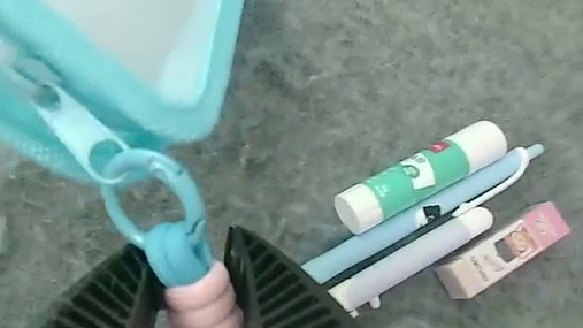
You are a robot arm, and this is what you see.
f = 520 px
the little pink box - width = 1.7 centimeters
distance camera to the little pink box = 22.8 centimeters
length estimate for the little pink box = 6.5 centimeters
